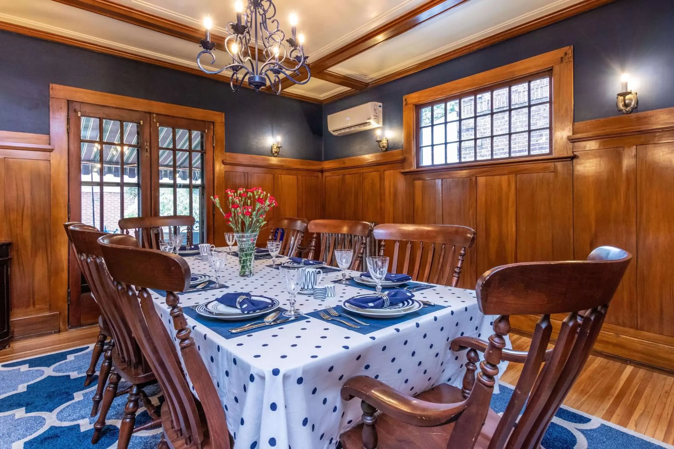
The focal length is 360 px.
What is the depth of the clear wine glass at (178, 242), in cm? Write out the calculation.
Edge pixels: (174, 228), (177, 254)
True size: about 16.0 cm
Size in pixels = sqrt((177 - 174)^2 + (254 - 228)^2) = 26 px
Depth = focal length * true size / size in pixels = 360 * 16.0 / 26 = 221.5 cm
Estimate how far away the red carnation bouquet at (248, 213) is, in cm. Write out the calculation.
Edge pixels: (213, 203), (277, 203)
True size: about 33.1 cm
Size in pixels = 277 - 213 = 64 px
Depth = focal length * true size / size in pixels = 360 * 33.1 / 64 = 186.2 cm
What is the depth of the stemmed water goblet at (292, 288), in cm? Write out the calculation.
Edge pixels: (292, 265), (289, 317)
True size: about 16.4 cm
Size in pixels = sqrt((292 - 289)^2 + (317 - 265)^2) = 52 px
Depth = focal length * true size / size in pixels = 360 * 16.4 / 52 = 113.5 cm
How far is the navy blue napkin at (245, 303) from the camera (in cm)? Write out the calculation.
Edge pixels: (216, 299), (275, 303)
True size: about 18.7 cm
Size in pixels = sqrt((275 - 216)^2 + (303 - 299)^2) = 59 px
Depth = focal length * true size / size in pixels = 360 * 18.7 / 59 = 114.1 cm
